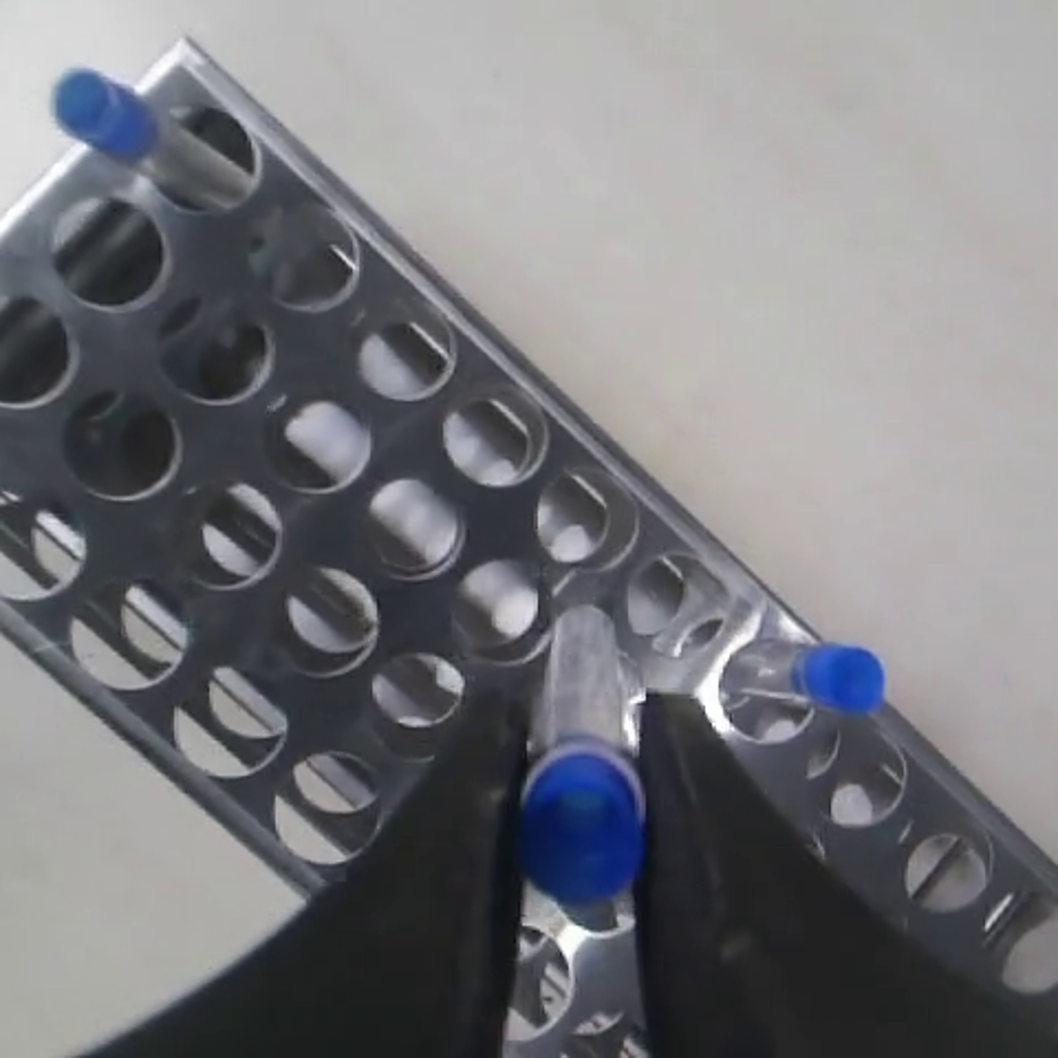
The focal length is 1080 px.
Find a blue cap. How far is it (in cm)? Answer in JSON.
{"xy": [580, 816], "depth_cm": 10.0}
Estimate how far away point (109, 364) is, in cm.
21.4
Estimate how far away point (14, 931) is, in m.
0.292
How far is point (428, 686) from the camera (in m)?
0.227
